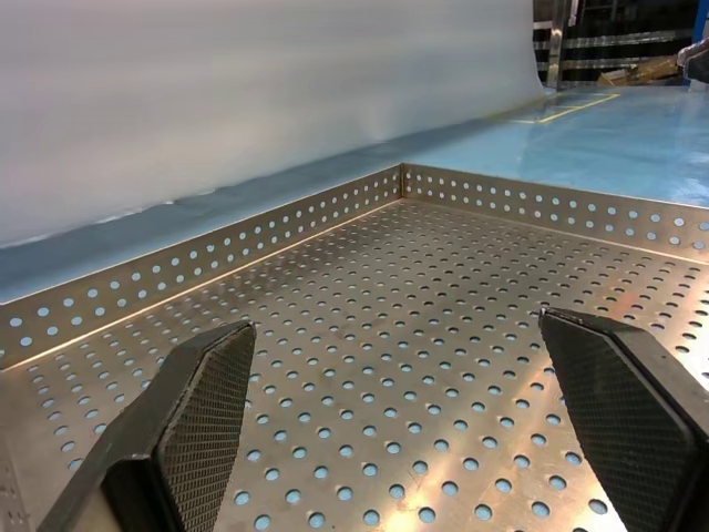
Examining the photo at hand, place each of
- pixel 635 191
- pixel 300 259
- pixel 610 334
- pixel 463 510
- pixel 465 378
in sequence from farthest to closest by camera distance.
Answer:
pixel 635 191 > pixel 300 259 > pixel 465 378 > pixel 463 510 > pixel 610 334

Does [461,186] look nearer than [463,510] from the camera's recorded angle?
No

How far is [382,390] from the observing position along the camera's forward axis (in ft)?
0.751

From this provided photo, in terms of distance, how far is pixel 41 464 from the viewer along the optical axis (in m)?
0.202

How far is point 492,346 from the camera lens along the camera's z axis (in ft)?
0.828

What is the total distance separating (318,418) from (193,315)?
0.466ft

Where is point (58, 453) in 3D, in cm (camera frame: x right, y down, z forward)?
(-14.3, 8.9, 20.7)

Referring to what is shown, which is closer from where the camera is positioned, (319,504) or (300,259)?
(319,504)

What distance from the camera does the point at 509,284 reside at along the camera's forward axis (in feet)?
1.018

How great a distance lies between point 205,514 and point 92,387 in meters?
0.219

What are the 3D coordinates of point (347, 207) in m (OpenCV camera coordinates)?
(-0.008, -0.062, 0.449)

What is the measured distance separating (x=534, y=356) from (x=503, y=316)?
4.0cm

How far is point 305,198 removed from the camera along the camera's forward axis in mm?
415

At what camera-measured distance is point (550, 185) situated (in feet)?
1.268

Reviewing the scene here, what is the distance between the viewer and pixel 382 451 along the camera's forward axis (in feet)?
0.644

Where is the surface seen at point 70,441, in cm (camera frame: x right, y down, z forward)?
(-14.1, 8.6, 21.4)

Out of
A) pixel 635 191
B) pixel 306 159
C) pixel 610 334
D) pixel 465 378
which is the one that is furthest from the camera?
pixel 306 159

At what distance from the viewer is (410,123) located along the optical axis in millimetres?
842

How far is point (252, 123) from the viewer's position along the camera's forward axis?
24.06 inches

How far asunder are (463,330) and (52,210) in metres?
0.471

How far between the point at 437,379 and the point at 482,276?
4.53 inches

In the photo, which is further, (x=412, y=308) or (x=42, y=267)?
(x=42, y=267)

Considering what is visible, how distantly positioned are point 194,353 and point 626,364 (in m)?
0.073
